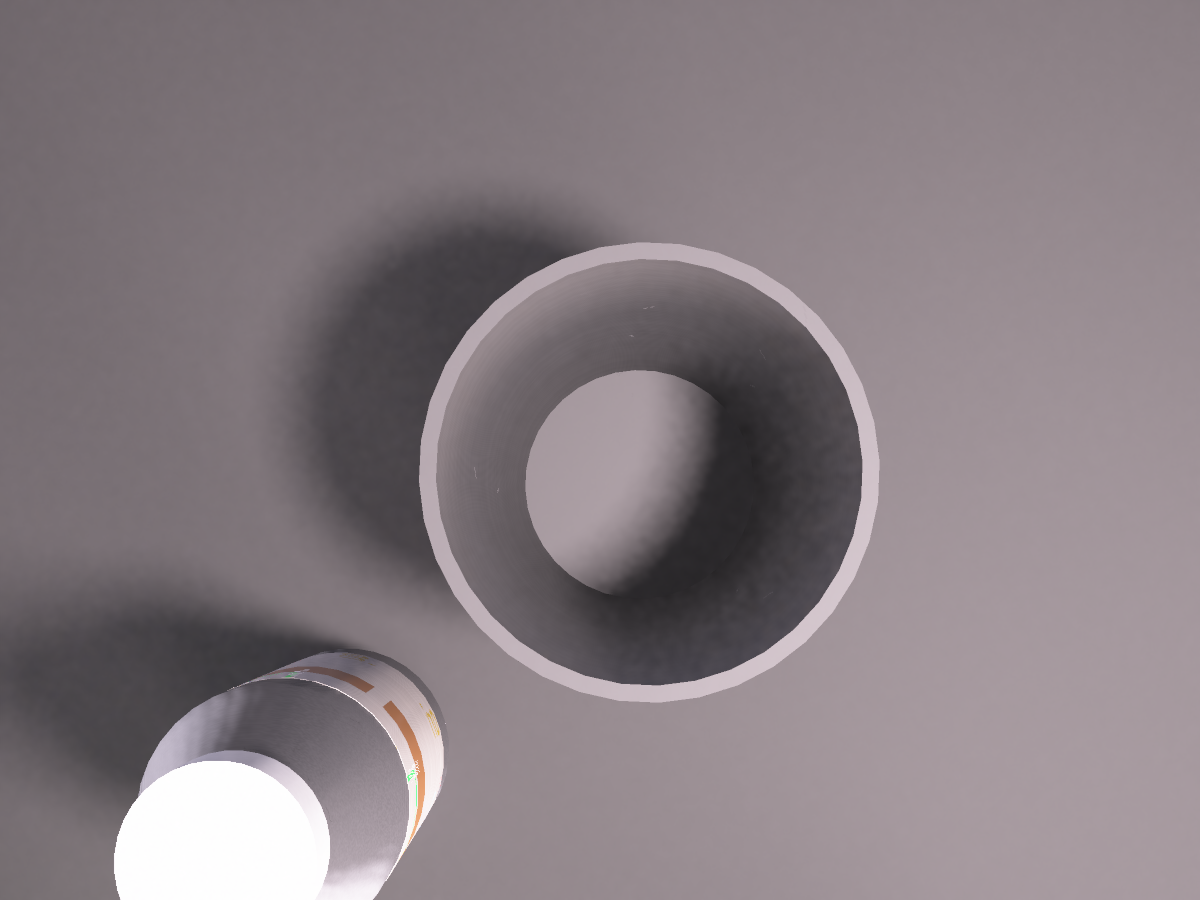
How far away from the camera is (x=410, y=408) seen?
1.370 feet

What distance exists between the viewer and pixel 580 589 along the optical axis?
40.3cm

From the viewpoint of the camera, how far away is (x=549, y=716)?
41.4 centimetres

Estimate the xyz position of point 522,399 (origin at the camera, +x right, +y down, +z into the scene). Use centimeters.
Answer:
(-1.6, -1.0, 38.2)

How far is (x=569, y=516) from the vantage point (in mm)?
412

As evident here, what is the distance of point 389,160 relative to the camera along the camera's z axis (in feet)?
1.379

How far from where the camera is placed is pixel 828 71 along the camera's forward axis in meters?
0.421

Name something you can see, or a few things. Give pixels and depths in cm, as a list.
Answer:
- cup (649, 472): 41.3 cm

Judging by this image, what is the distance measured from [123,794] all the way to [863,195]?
0.705 feet

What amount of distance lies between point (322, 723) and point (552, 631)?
5.6cm

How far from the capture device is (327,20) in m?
0.422

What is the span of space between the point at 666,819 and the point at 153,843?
0.164m

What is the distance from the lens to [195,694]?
0.415 meters

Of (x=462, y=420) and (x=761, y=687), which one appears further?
(x=761, y=687)

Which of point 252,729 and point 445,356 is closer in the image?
point 252,729

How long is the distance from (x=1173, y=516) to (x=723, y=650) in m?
0.132

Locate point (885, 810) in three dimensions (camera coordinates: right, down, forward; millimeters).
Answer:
(64, 81, 413)
